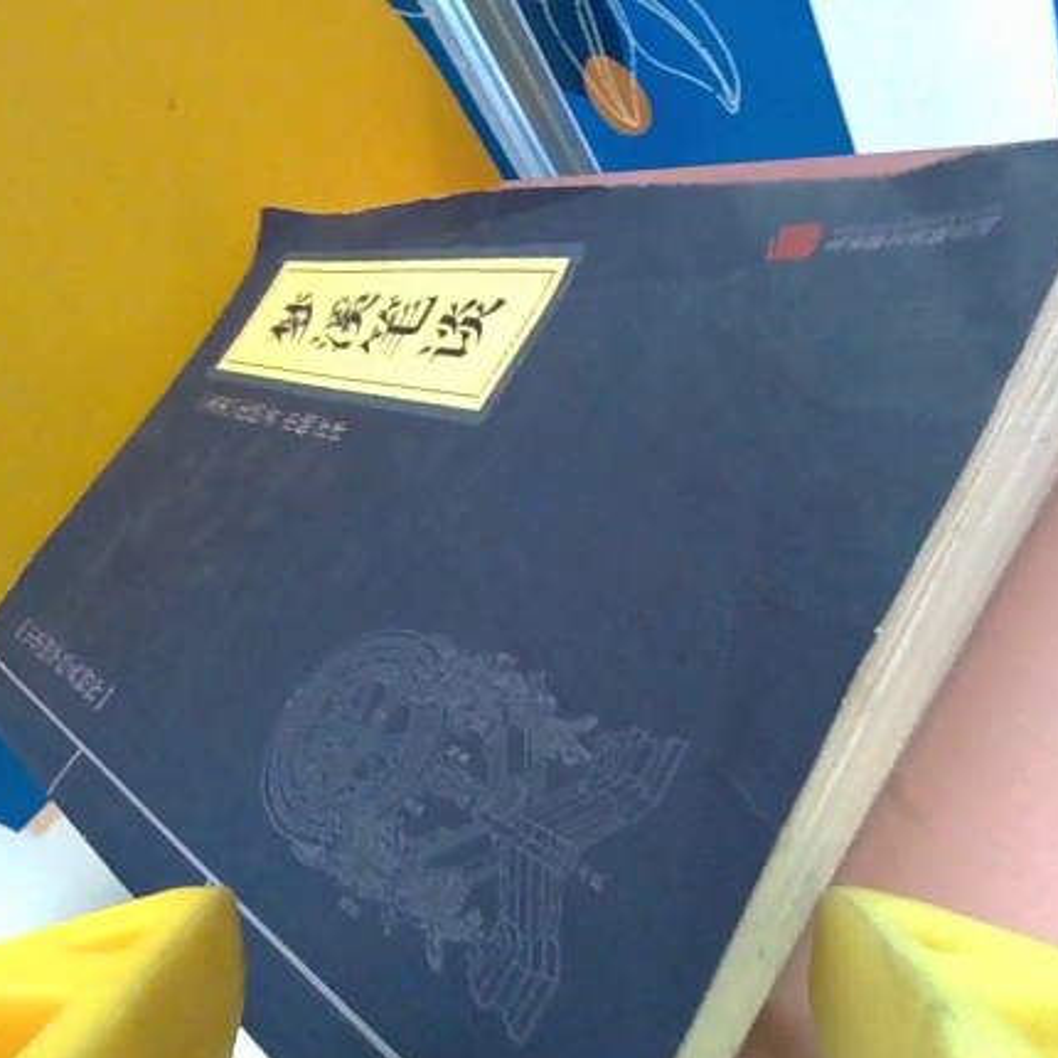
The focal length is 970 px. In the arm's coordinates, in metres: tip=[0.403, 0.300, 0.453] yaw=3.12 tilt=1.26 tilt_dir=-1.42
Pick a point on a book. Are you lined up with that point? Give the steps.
Book: pixel (505, 621)
Where the gripper would land, going straight down: (568, 968)
Gap right in the picture: about -0.003 m
Gap up in the picture: about 0.042 m
Picture right, in the arm's axes = (cos(yaw), sin(yaw)) = (cos(3.12), sin(3.12)) = (-1.000, 0.022)
Picture up, in the arm's axes = (-sin(yaw), cos(yaw)) = (-0.022, -1.000)
Move = gap right * picture right + gap up * picture up = -0.003 * (-1.000, 0.022) + 0.042 * (-0.022, -1.000) = (0.002, -0.042) m
New position = tip + move = (0.403, 0.300) + (0.002, -0.042) = (0.405, 0.258) m
Distance to move = sqrt(0.002^2 + (-0.042)^2) = 0.042 m
Lined up (within 0.02 m)? 0.042 >= 0.02, so no
